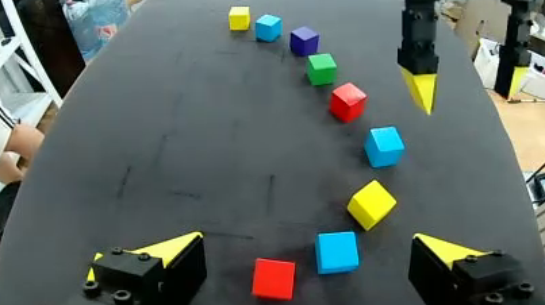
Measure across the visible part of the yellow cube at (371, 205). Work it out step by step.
Physical size: about 3.2 cm
Edge pixels: (358, 191), (382, 217)
Apparent size = sqrt((382 - 358)^2 + (217 - 191)^2) = 35 px
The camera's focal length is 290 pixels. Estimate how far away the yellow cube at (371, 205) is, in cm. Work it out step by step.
Depth = focal length * physical size / apparent size = 290 * 3.2 / 35 = 26.5 cm
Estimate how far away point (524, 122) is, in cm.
148.8
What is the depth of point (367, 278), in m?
0.229
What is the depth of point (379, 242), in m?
0.252
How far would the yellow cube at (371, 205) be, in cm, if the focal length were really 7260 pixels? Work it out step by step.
Depth = focal length * physical size / apparent size = 7260 * 3.2 / 35 = 663.8 cm
